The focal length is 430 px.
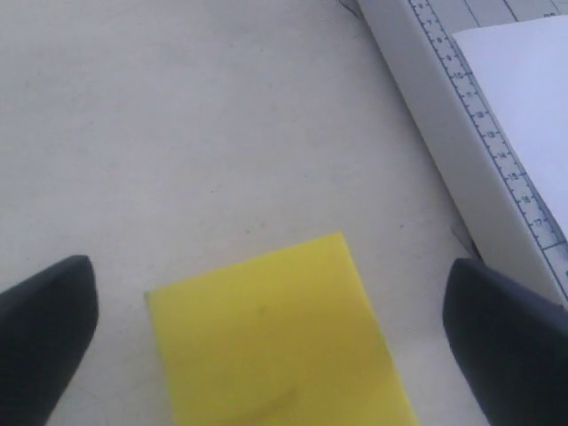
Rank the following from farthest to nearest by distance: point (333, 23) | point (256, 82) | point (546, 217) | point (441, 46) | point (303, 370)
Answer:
point (333, 23) > point (256, 82) > point (441, 46) > point (546, 217) > point (303, 370)

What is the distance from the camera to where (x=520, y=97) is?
0.627 feet

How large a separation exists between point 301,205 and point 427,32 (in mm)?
98

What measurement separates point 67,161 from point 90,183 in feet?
0.048

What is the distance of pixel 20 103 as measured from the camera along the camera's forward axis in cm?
19.6

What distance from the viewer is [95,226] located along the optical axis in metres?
0.181

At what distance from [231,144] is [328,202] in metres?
0.054

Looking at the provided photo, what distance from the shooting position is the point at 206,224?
0.188 meters

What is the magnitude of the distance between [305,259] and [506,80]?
13.5cm

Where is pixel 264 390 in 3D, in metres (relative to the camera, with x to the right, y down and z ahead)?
(-0.003, 0.051, 0.112)

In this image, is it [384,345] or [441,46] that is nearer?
[384,345]

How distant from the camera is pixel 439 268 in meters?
0.196

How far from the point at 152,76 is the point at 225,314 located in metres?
0.139

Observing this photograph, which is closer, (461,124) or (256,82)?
(461,124)

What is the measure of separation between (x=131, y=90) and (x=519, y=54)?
0.601ft

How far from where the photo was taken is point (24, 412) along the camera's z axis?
0.080m

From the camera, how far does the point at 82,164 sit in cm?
19.0

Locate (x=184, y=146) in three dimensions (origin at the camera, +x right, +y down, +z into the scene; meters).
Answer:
(-0.044, -0.022, 0.200)

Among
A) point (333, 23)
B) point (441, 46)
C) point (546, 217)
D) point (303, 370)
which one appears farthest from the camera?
point (333, 23)

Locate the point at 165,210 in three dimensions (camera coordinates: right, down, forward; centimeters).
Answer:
(-4.9, 0.7, 18.8)

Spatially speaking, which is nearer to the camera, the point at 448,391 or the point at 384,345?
the point at 384,345

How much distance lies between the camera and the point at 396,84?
0.231 metres

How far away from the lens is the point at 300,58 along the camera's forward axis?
229 mm
